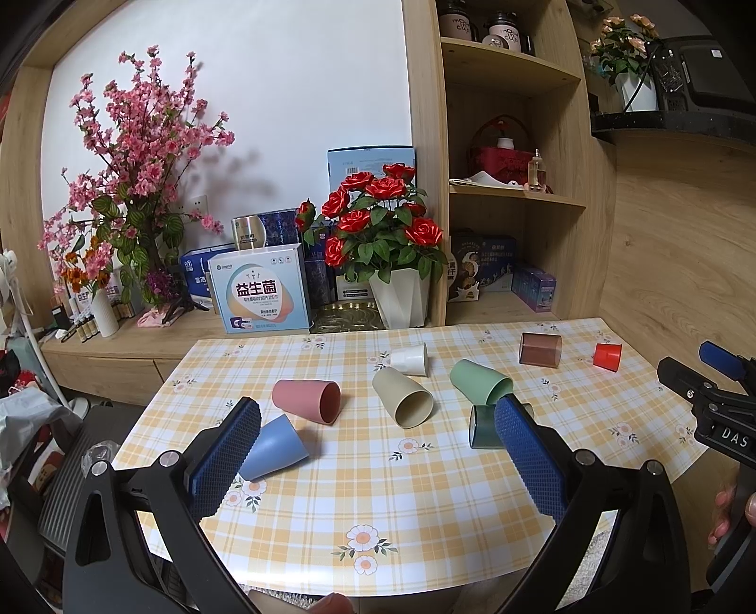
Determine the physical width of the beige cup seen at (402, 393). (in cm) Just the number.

6.3

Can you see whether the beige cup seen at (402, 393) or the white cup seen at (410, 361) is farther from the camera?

white cup

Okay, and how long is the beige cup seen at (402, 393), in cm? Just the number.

11.5

